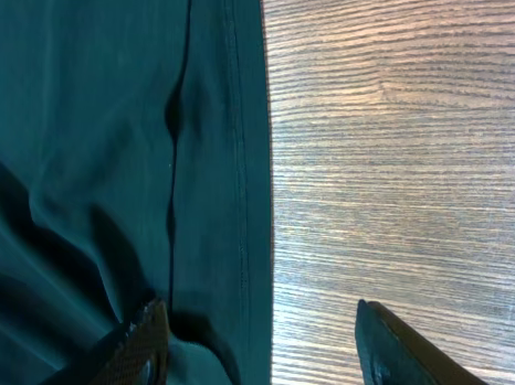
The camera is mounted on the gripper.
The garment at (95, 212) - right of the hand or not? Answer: no
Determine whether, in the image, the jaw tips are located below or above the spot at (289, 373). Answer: above
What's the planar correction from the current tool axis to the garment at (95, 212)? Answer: 11.2 centimeters to the left; 3.9 centimeters down
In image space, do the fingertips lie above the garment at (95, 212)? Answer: no
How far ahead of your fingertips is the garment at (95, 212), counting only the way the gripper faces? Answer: 12.7 centimeters
